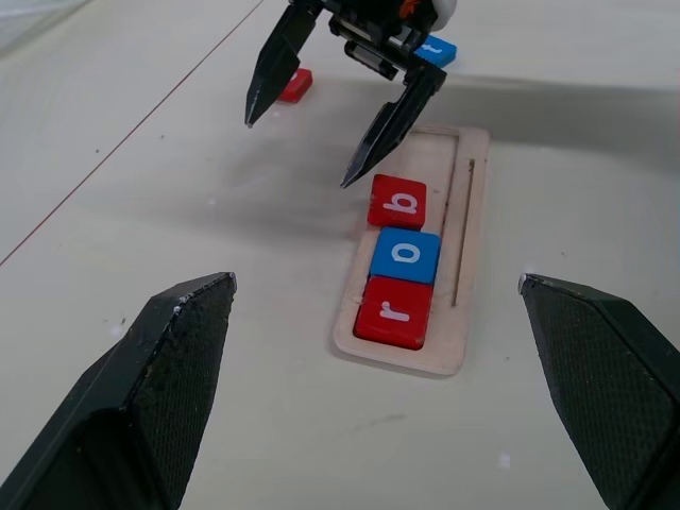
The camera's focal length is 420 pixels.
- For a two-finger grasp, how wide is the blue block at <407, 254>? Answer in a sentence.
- Side to side, the width of the blue block at <407, 254> is about 3.0 cm.
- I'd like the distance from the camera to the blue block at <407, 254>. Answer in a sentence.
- The estimated depth of the blue block at <407, 254> from the camera is 20.2 cm.
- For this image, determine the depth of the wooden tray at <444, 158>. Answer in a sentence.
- Seen from the camera, the wooden tray at <444, 158> lies at a depth of 25.0 cm.
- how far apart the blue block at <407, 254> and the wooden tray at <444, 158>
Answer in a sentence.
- The distance from the blue block at <407, 254> to the wooden tray at <444, 158> is 8.1 cm.
